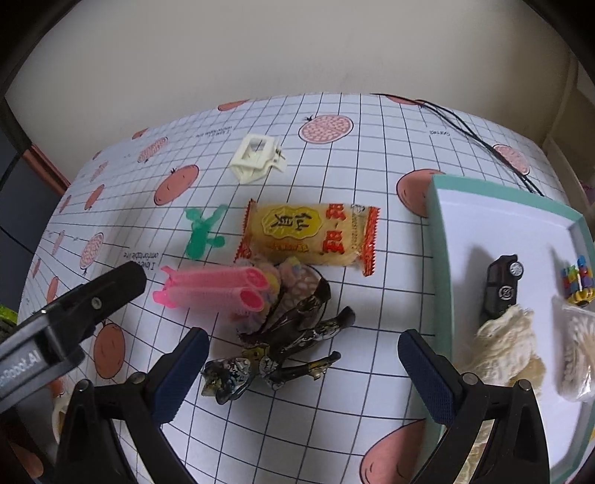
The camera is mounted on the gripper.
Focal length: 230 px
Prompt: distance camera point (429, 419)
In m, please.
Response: 0.097 m

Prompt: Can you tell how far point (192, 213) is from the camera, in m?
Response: 0.210 m

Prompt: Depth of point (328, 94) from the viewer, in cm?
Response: 27.8 cm

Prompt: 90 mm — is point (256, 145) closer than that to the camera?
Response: No

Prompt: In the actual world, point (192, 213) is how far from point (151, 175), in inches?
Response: 5.9 in

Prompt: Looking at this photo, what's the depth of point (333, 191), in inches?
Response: 7.5 in

